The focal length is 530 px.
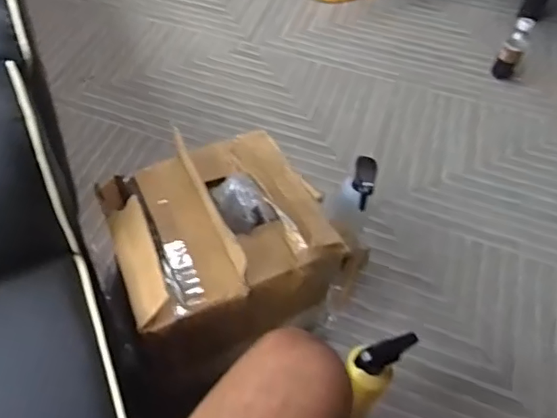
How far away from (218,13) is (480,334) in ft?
3.708

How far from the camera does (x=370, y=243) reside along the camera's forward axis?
1241mm

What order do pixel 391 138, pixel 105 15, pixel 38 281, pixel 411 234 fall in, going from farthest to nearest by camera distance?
pixel 105 15 → pixel 391 138 → pixel 411 234 → pixel 38 281

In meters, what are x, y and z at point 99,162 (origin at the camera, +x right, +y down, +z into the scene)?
(-0.422, -0.110, 1.201)

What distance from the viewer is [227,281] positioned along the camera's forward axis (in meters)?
0.733

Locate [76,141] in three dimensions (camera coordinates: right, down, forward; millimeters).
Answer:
(-490, -163, 1220)

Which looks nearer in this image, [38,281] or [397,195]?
[38,281]

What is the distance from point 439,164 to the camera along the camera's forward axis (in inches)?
52.70

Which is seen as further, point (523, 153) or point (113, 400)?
point (523, 153)

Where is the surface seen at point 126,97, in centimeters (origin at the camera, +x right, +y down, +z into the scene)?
(-40.4, -29.5, 133.9)

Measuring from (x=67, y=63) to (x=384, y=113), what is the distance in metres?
0.872

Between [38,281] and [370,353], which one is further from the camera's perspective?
[370,353]

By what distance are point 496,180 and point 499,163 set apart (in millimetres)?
138

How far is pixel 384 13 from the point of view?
171.4 centimetres

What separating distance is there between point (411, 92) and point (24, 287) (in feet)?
3.766

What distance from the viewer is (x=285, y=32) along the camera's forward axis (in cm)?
160.0

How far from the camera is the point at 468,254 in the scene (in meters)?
1.164

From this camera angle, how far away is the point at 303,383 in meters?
0.477

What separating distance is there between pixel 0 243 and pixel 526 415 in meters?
0.877

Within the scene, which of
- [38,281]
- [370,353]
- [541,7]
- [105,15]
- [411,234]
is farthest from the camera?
[541,7]

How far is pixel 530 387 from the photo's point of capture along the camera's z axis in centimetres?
103.6

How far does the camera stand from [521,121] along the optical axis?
4.890ft

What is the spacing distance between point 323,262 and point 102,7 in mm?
1266
